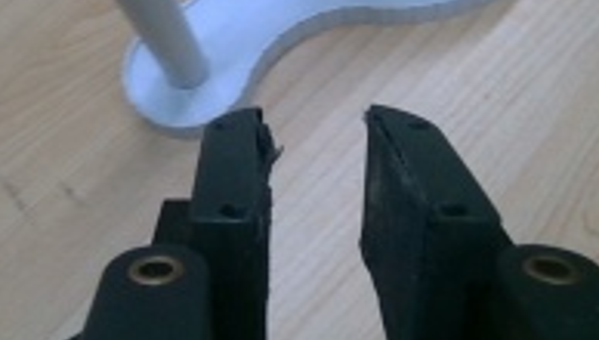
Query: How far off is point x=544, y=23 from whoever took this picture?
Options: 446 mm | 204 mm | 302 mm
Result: 302 mm
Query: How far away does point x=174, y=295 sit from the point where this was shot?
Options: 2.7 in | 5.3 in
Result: 2.7 in
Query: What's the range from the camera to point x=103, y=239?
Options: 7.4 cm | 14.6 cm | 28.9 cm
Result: 28.9 cm
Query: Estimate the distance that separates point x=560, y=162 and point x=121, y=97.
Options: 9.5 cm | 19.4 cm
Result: 19.4 cm
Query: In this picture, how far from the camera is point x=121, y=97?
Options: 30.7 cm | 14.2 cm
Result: 30.7 cm
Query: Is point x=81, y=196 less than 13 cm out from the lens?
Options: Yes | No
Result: No
